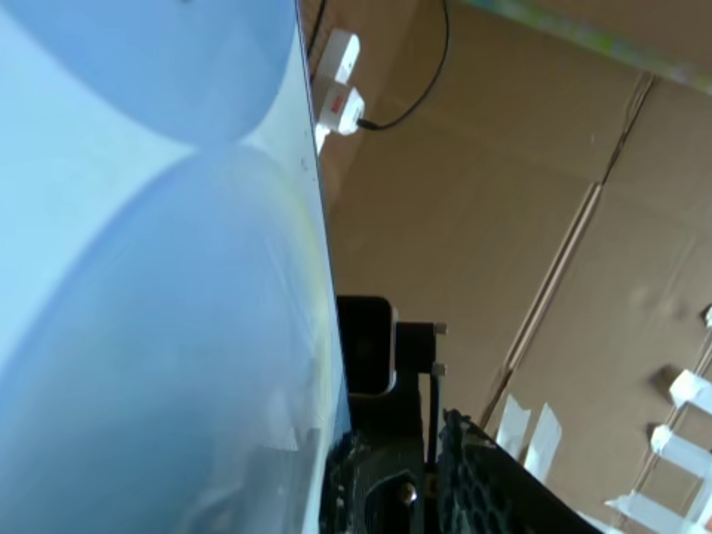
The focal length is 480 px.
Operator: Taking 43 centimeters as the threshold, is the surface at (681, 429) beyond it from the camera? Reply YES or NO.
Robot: YES
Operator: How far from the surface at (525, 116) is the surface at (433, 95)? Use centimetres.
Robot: 17.2
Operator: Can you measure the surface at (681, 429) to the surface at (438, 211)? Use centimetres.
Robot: 61.6
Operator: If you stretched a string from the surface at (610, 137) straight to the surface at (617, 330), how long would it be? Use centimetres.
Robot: 35.4
